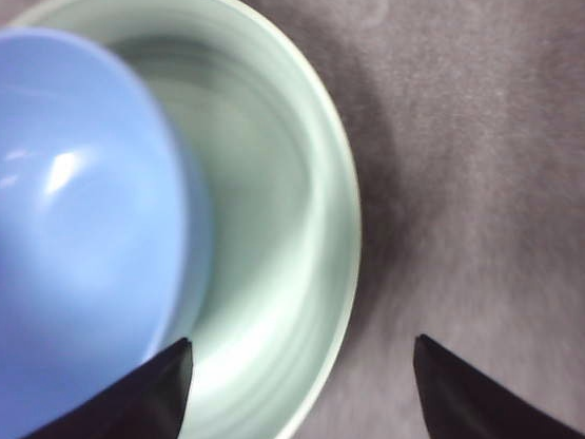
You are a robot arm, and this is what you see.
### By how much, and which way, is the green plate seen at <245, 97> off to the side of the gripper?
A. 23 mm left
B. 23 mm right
A

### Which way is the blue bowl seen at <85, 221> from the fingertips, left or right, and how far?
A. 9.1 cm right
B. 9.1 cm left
B

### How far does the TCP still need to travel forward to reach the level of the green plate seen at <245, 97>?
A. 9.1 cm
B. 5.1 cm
A

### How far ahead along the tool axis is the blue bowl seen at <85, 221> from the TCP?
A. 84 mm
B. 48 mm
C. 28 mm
A

